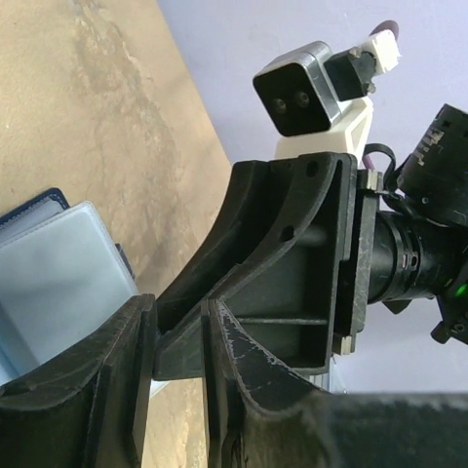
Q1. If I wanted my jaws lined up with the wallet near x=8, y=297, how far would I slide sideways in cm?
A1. 6.6 centimeters to the left

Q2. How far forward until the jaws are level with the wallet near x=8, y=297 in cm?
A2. 1.0 centimeters

